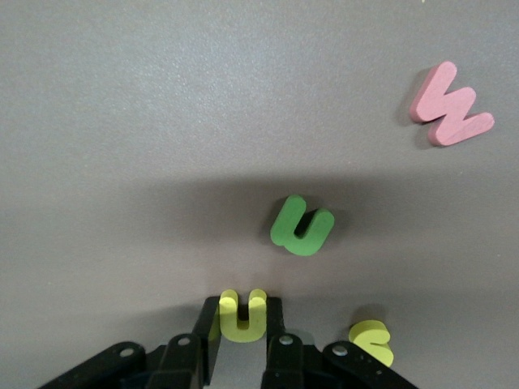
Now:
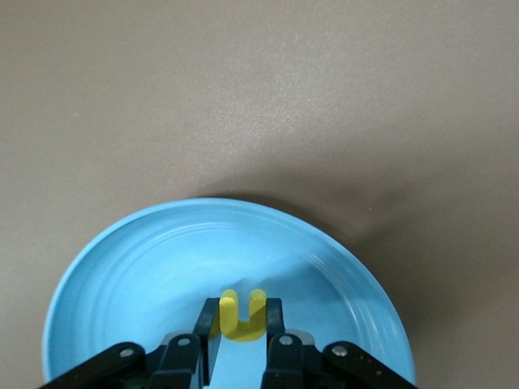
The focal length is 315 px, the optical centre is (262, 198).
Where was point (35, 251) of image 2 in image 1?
out of view
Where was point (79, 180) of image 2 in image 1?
out of view
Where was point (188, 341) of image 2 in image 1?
on the gripper
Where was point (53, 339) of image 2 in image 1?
out of view
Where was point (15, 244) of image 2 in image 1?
out of view
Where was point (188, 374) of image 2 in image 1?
on the gripper
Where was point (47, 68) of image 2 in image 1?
out of view
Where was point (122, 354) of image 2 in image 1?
on the gripper
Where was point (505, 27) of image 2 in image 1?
out of view
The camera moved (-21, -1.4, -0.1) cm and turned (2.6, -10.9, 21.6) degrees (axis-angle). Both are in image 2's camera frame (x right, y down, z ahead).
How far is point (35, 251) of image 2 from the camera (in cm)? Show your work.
Same point in image 1: out of view, so can't triangulate
Depth ≈ 19.4 cm
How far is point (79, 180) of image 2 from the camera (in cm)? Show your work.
Same point in image 1: out of view, so can't triangulate
Depth ≈ 18.2 cm
